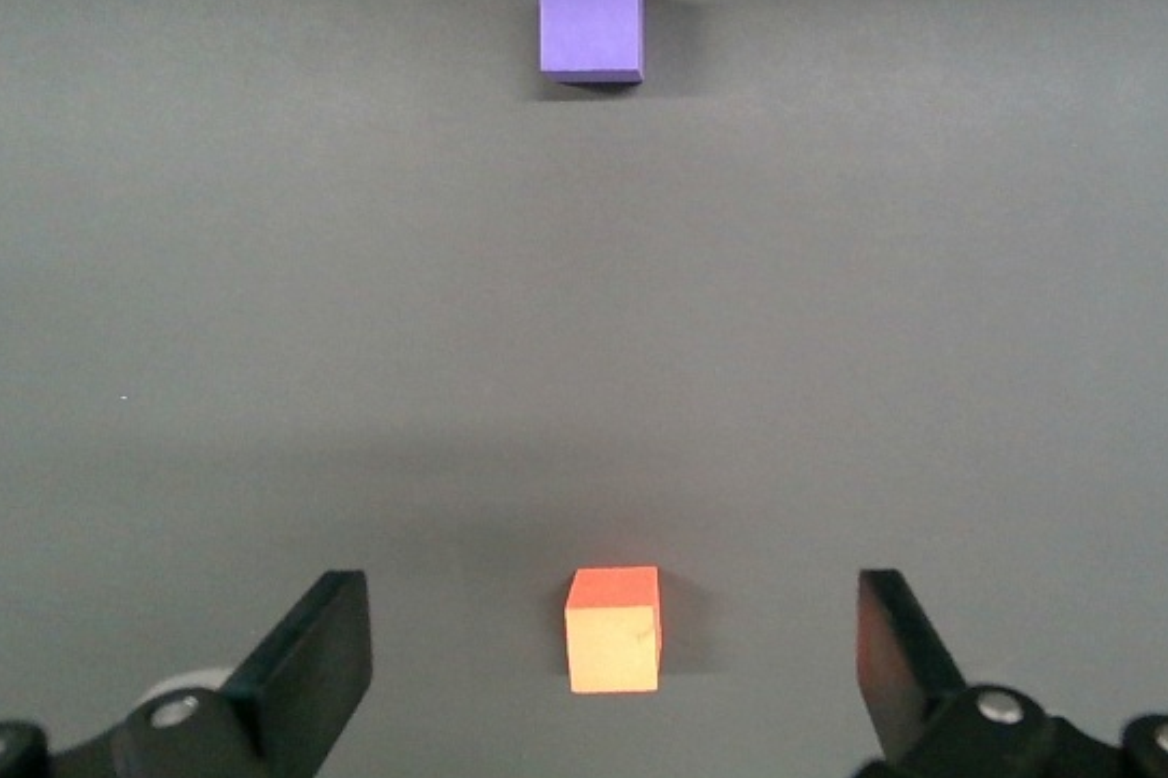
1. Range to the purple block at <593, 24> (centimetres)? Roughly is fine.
52
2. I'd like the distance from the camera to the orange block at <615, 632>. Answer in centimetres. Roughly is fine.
57
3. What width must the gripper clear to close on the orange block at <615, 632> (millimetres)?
68
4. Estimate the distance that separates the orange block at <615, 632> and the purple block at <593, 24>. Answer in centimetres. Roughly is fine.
40
